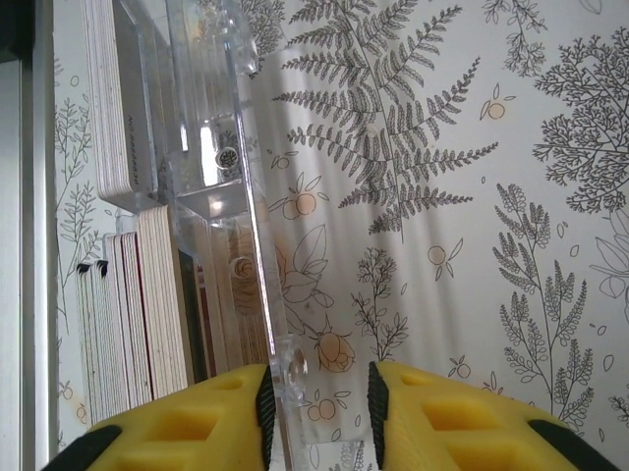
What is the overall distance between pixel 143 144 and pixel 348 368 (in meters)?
0.128

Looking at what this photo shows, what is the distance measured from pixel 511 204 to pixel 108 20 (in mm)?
176

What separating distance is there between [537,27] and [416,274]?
130 mm

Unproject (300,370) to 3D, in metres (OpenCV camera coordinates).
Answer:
(-0.008, 0.062, 0.176)

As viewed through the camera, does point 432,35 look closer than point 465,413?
No

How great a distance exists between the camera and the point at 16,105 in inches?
9.05

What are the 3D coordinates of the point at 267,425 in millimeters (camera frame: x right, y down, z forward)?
(-11, 42, 84)

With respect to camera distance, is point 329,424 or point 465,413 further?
point 329,424

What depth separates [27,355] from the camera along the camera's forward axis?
20.5 cm

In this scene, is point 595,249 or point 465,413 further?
point 595,249

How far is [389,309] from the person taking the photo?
0.177 m

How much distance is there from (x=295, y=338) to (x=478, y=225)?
0.100 metres

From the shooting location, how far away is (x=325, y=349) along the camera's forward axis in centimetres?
18.0

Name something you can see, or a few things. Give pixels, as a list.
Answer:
- cards (148, 295)

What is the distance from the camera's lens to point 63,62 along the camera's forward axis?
22.8cm

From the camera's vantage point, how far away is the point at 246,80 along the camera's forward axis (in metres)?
0.196

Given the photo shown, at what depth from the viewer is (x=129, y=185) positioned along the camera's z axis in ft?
0.394

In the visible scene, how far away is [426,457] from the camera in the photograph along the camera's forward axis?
0.177 ft
